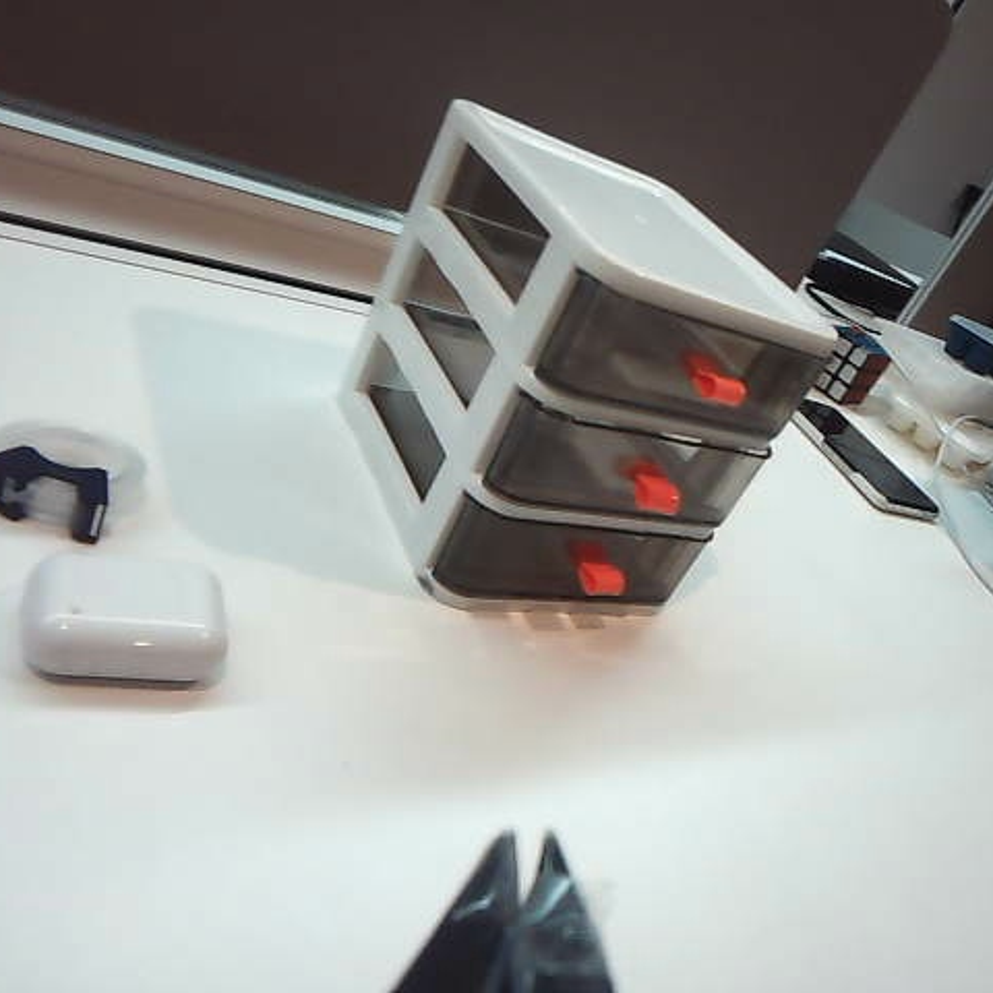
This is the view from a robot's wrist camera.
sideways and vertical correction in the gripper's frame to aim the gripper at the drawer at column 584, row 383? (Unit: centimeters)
0.6 centimeters left and 5.0 centimeters down

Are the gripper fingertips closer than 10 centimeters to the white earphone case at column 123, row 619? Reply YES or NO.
NO

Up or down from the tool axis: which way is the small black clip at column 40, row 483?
Down

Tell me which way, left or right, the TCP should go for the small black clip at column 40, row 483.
Left

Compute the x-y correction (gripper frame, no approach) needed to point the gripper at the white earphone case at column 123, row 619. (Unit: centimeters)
14.0 centimeters left and 8.8 centimeters down

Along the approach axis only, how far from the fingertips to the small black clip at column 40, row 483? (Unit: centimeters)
21.7 centimeters

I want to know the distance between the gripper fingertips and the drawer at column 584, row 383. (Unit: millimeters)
261 millimeters

